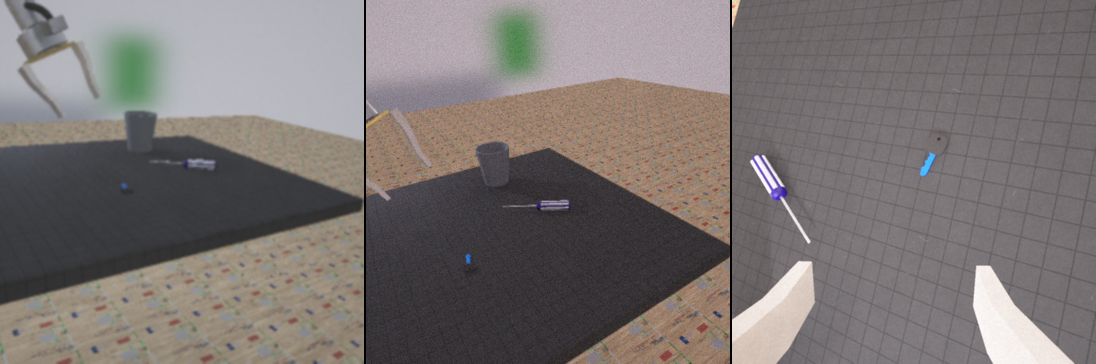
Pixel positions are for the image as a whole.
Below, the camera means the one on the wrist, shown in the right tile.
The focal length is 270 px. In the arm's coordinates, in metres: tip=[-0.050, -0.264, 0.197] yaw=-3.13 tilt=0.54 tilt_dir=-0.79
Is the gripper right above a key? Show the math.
Key: pixel (933, 151)
Going straight down, the gripper lands at: (960, 255)
Gap right in the picture ≈ -0.029 m
Gap up in the picture ≈ 0.108 m
Picture right, in the arm's axes = (cos(yaw), sin(yaw)) = (cos(-3.13), sin(-3.13)) = (-1.000, -0.012)
Picture up, in the arm's axes = (-sin(yaw), cos(yaw)) = (0.012, -1.000)
Move = gap right · picture right + gap up · picture up = -0.029 · (-1.000, -0.012) + 0.108 · (0.012, -1.000) = (0.030, -0.108) m
Target = tip + move = (-0.050, -0.264) + (0.030, -0.108) = (-0.020, -0.372) m
Length of the move = √(0.030² + (-0.108)²) = 0.112 m
Lined up (within 0.02 m)? 0.112 ≥ 0.02, so no
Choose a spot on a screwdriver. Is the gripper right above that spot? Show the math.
Screwdriver: pixel (773, 184)
Going straight down, the gripper lands at: (960, 255)
Gap right in the picture ≈ -0.246 m
Gap up in the picture ≈ 0.076 m
Picture right, in the arm's axes = (cos(yaw), sin(yaw)) = (cos(-3.13), sin(-3.13)) = (-1.000, -0.012)
Picture up, in the arm's axes = (-sin(yaw), cos(yaw)) = (0.012, -1.000)
Move = gap right · picture right + gap up · picture up = -0.246 · (-1.000, -0.012) + 0.076 · (0.012, -1.000) = (0.247, -0.073) m
Target = tip + move = (-0.050, -0.264) + (0.247, -0.073) = (0.197, -0.337) m
Length of the move = √(0.247² + (-0.073)²) = 0.258 m
Lined up (within 0.02 m)? 0.258 ≥ 0.02, so no
